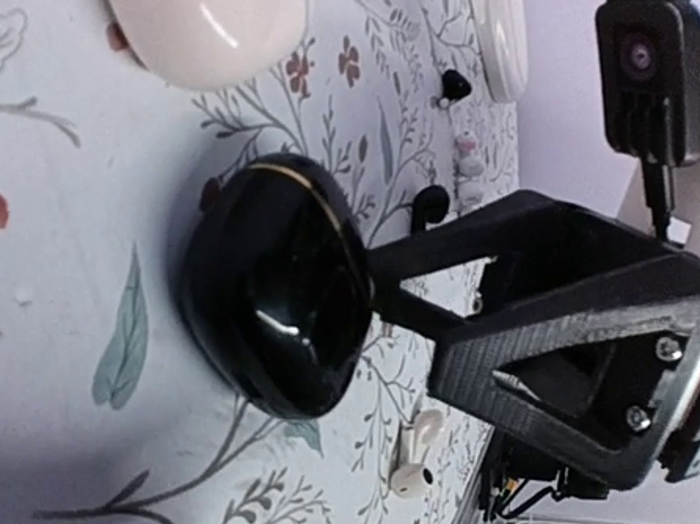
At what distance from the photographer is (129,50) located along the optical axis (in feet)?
0.263

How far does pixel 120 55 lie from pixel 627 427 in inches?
5.82

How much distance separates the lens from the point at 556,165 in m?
0.674

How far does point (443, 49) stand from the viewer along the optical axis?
0.280 m

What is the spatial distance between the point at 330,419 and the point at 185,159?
0.308 ft

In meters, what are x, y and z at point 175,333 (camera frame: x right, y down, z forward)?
(-0.032, 0.013, 0.094)

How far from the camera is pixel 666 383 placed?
0.123 m

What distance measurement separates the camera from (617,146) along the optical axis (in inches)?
6.02

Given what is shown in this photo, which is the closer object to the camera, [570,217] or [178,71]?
[178,71]

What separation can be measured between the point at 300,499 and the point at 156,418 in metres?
0.067

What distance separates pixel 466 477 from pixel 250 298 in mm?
359

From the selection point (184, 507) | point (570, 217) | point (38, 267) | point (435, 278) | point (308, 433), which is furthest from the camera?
point (435, 278)

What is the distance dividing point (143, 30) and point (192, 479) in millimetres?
82

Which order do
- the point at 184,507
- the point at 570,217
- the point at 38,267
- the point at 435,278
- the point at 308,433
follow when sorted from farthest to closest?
the point at 435,278 > the point at 570,217 > the point at 308,433 > the point at 184,507 > the point at 38,267

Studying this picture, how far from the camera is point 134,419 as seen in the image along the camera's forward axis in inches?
3.28

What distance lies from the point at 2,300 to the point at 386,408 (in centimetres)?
16.4

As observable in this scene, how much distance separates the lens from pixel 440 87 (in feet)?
0.900

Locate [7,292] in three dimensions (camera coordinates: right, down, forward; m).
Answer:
(-0.046, 0.004, 0.062)

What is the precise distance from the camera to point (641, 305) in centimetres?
11.3

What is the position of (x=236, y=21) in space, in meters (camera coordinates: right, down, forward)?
(-0.017, -0.036, 0.073)

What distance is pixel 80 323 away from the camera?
73 millimetres

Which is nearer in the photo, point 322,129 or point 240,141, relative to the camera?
point 240,141

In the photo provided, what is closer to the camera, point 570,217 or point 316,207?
point 316,207
